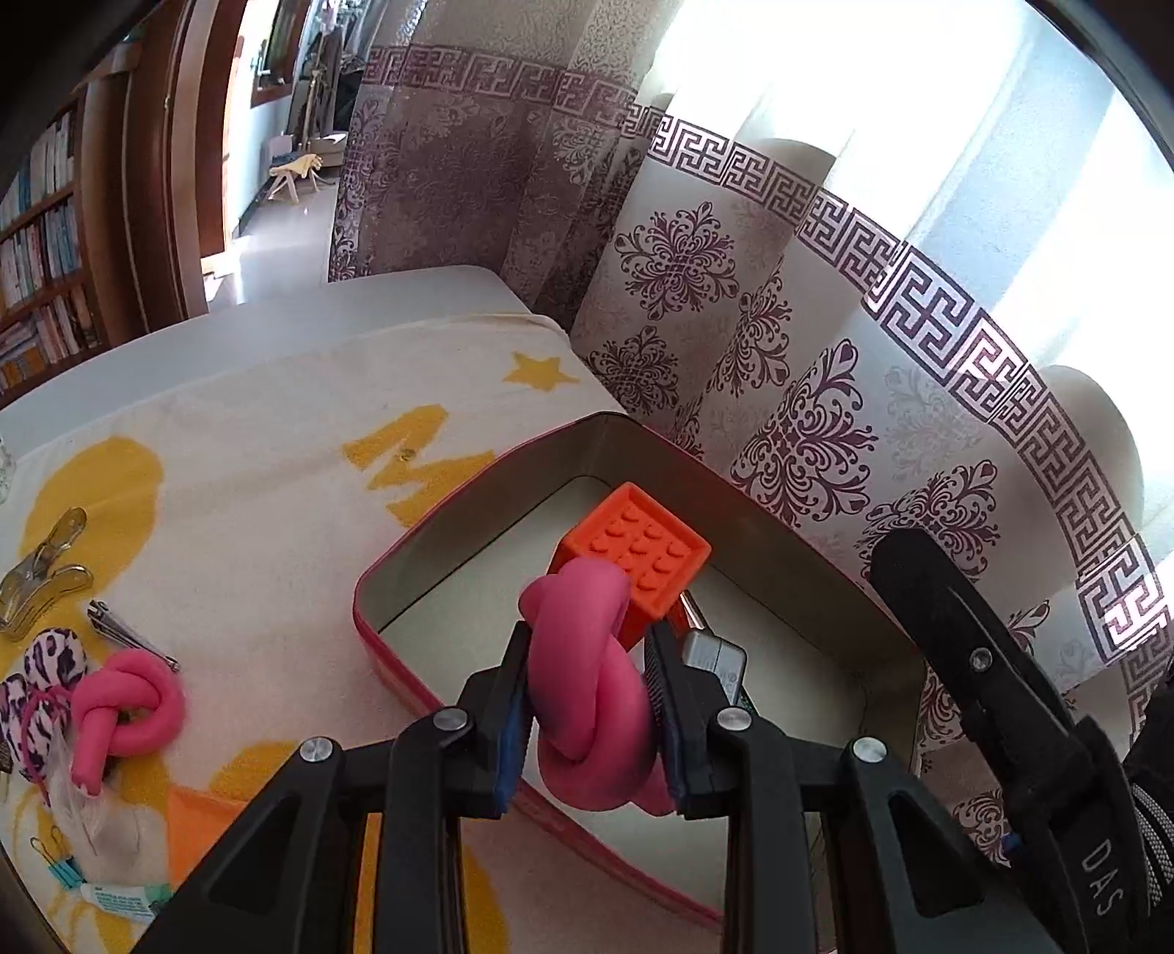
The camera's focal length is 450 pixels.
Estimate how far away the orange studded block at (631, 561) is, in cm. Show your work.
Physical span: about 5.5 cm
Edge pixels: (585, 516), (677, 605)
Span in the image = sqrt((677 - 585)^2 + (605 - 516)^2) = 128 px
Distance from the camera = focal length * physical span / span in the image = 450 * 5.5 / 128 = 19.3 cm
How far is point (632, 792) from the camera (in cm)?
8.8
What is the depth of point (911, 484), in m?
0.24
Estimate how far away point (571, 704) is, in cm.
8.6
